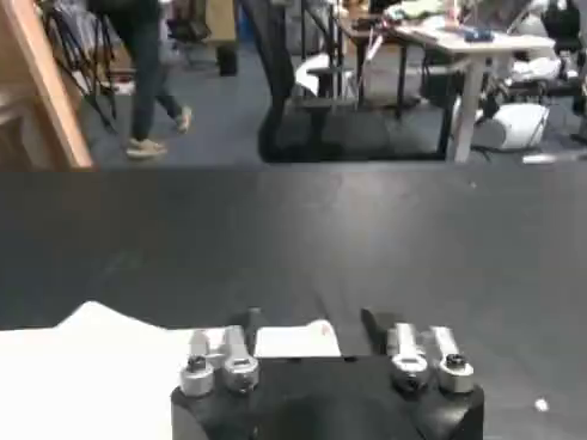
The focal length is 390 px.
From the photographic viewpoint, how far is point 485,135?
2.42 meters

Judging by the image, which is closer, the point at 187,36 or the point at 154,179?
the point at 154,179

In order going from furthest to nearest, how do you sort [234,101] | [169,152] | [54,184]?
[234,101] > [169,152] > [54,184]

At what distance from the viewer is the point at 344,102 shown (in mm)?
1340

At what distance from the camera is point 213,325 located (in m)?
0.28

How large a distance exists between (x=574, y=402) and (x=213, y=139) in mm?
3071

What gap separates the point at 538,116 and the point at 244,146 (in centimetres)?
194.7

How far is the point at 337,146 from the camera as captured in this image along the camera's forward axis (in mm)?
1510

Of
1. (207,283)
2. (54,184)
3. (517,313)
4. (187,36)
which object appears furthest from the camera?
(187,36)

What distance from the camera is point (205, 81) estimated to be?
4.84m

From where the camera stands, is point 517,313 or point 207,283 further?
point 207,283

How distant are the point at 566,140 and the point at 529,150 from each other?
0.33 meters

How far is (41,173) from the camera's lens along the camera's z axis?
21.38 inches

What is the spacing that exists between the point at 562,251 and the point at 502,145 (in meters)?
2.34

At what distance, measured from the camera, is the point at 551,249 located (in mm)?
339

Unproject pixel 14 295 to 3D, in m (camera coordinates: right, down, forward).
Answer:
(-0.231, 0.063, 0.319)

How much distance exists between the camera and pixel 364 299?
29.7 cm

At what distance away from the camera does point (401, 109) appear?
316.6cm

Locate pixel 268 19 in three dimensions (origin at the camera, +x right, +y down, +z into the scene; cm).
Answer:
(-9.6, -76.0, 148.6)

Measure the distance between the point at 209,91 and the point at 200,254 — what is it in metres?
4.44

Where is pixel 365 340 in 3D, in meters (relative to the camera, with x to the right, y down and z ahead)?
(0.049, 0.082, 0.263)

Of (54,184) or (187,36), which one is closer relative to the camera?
(54,184)

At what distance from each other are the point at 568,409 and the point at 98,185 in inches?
20.33
